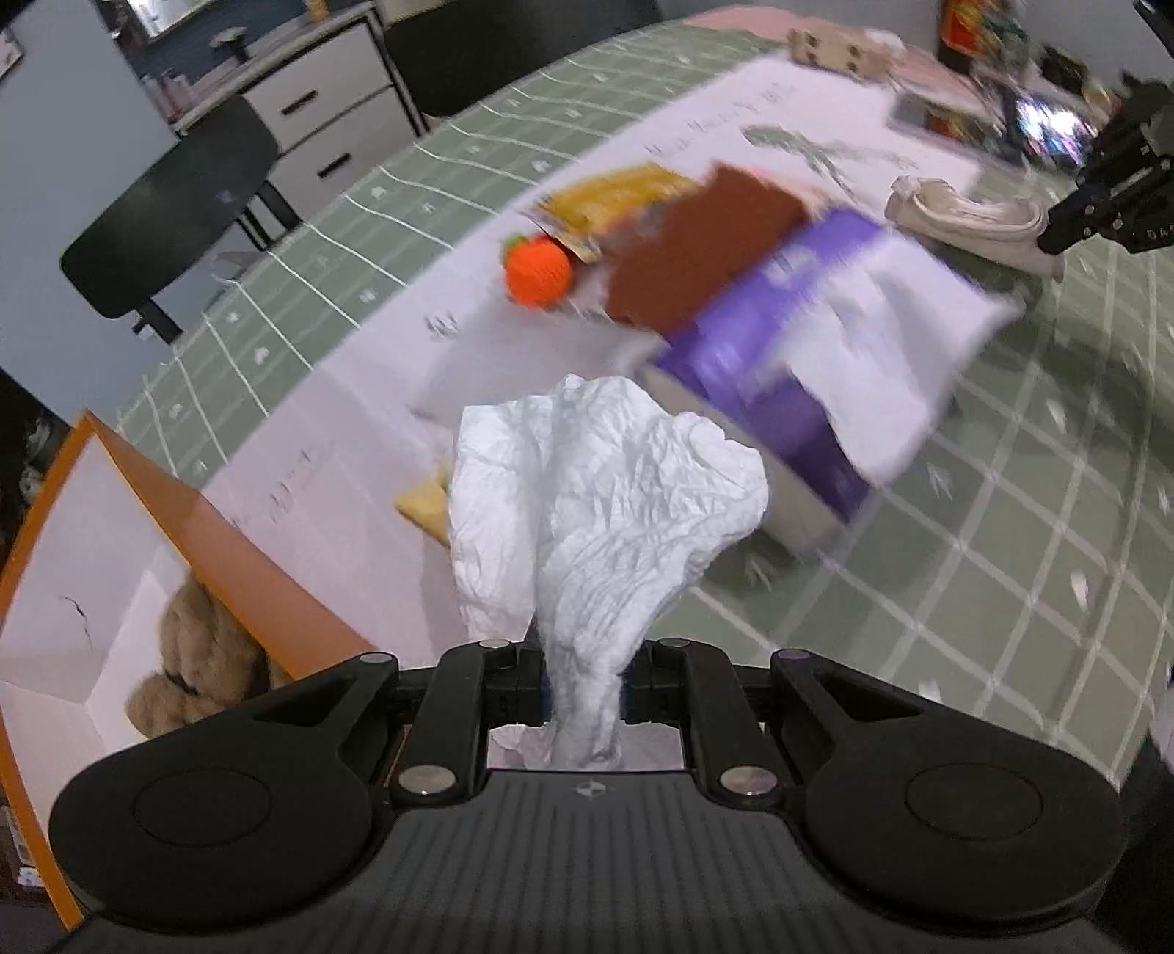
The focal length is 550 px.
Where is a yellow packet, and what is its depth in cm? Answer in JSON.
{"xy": [616, 198], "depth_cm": 31.6}
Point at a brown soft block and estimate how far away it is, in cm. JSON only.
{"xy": [701, 257], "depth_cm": 26.3}
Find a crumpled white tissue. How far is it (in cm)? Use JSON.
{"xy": [594, 499], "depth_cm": 13.8}
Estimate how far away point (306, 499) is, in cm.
30.3
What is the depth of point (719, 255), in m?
0.259
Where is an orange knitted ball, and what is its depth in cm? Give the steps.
Location: (539, 275)
Edges: (504, 280), (575, 266)
Size in the image = sqrt((575 - 504)^2 + (280 - 266)^2) = 72 px
Real size ≈ 4.3 cm
Depth = focal length * real size / size in the image = 550 * 4.3 / 72 = 32.8 cm
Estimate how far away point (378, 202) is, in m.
0.447
